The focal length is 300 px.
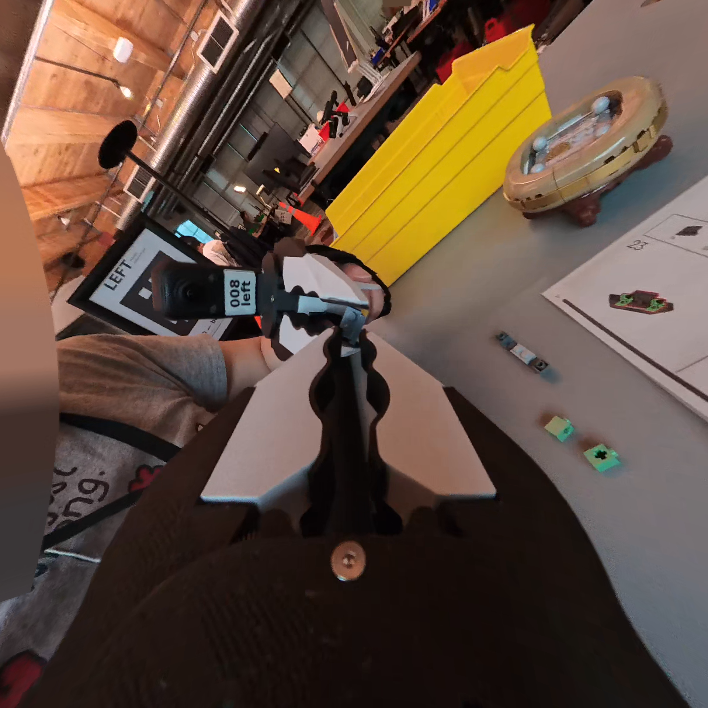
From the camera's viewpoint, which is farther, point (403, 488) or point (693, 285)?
point (693, 285)

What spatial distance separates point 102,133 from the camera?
4412 millimetres

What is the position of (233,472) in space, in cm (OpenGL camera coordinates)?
(-2.8, -2.8, -6.9)

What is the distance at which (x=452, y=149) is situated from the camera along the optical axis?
31.3 centimetres

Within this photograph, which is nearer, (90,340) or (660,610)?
(660,610)

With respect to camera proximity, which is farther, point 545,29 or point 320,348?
point 545,29

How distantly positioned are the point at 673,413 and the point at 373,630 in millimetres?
175

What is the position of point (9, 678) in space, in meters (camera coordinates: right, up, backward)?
(-0.198, -0.186, -0.171)

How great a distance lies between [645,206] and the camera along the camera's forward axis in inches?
8.05

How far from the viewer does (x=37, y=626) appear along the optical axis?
186 millimetres

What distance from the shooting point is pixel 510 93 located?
0.289m

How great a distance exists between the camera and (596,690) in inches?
1.49

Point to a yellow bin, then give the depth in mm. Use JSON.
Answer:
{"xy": [440, 172], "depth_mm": 327}

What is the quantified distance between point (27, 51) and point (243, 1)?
382.2cm

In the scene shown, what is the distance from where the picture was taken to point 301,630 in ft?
0.140

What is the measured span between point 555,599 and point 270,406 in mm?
73

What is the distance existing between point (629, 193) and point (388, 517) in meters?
0.297

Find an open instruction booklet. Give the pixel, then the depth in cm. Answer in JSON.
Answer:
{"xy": [651, 306], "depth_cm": 16.8}

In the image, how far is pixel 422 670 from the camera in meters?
0.039
